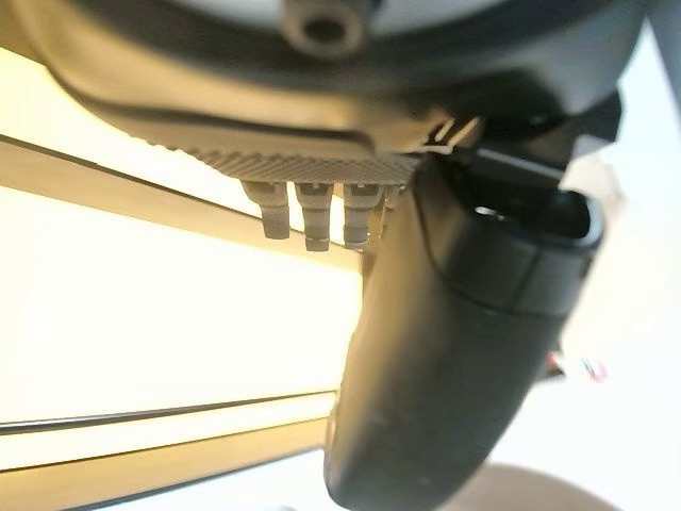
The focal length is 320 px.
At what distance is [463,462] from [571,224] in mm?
59

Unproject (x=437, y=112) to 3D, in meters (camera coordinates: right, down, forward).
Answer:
(0.013, -0.025, 0.052)

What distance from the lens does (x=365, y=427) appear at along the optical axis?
3.36 inches

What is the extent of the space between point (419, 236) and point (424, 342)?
0.020m

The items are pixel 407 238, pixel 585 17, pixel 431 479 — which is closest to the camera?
pixel 585 17

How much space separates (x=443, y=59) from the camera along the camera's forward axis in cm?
4.8

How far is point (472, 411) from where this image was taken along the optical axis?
68 millimetres

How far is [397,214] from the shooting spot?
0.218ft

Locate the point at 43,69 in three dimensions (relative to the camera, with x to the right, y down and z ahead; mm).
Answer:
(-281, -180, 282)

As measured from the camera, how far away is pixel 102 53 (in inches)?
1.78

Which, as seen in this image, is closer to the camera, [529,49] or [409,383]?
[529,49]

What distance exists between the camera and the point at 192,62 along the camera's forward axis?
4.9 cm

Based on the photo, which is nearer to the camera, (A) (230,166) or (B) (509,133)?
(B) (509,133)

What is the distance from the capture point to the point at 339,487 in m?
0.098

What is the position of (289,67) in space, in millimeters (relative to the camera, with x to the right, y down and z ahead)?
(-10, -32, 51)

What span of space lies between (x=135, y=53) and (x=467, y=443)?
0.095m

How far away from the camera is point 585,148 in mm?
53

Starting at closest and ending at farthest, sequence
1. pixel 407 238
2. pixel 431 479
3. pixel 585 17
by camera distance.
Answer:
pixel 585 17 < pixel 407 238 < pixel 431 479

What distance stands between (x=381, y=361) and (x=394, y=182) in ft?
0.157

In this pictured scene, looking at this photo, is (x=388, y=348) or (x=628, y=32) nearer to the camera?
(x=628, y=32)

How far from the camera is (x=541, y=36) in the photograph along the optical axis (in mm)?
42

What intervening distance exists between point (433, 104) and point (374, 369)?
2.26 inches

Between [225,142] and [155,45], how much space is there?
2.1cm
